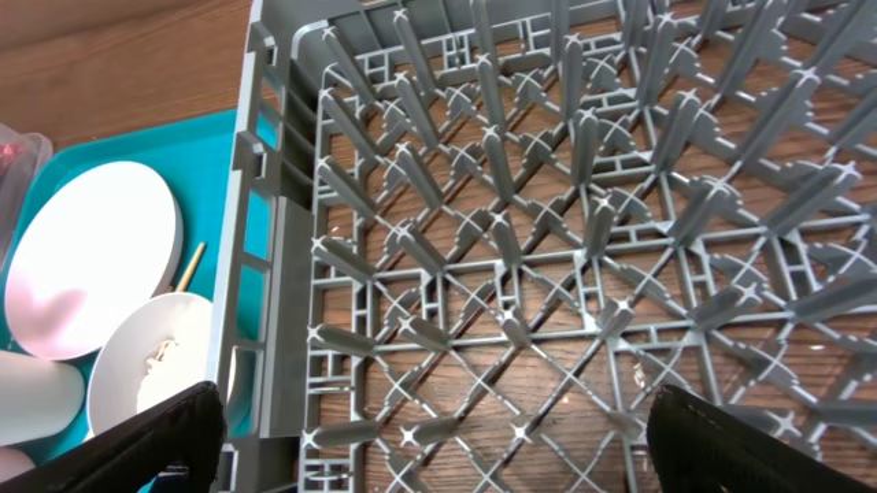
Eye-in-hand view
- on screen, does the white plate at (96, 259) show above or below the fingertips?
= above
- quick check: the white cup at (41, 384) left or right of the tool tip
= left
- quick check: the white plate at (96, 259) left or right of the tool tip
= left
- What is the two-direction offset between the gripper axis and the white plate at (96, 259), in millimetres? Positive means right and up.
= (-318, -113)
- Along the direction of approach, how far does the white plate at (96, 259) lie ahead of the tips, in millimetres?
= 294
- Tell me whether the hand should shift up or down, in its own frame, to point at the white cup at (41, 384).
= down
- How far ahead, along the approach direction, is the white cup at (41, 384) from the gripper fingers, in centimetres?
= 19.3
